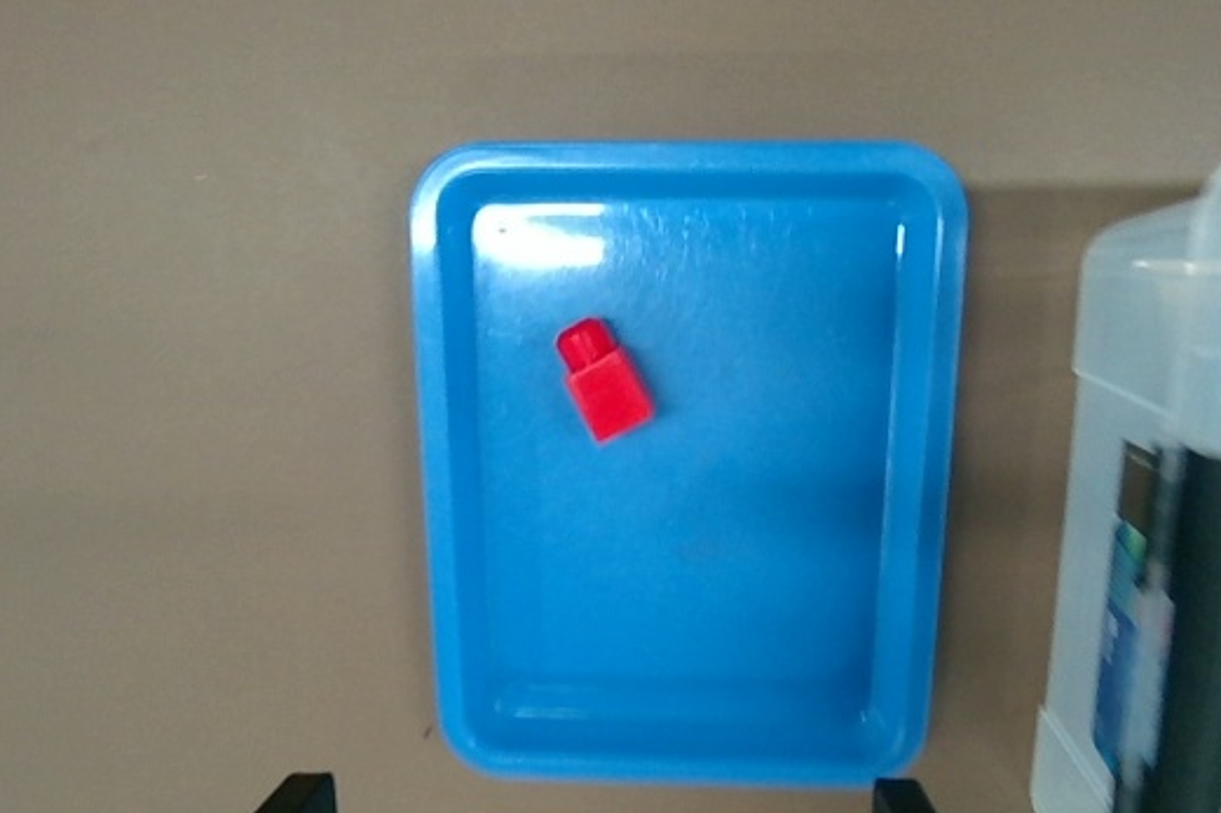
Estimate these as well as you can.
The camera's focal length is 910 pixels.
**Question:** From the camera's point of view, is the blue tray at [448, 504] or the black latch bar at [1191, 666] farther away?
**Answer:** the blue tray

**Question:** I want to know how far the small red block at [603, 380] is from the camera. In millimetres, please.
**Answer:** approx. 448 mm

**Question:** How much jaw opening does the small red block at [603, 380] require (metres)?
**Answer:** approx. 0.035 m

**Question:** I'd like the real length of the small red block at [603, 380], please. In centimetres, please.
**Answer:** approx. 5.9 cm

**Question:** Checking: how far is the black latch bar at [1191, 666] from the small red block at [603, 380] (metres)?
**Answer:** approx. 0.277 m

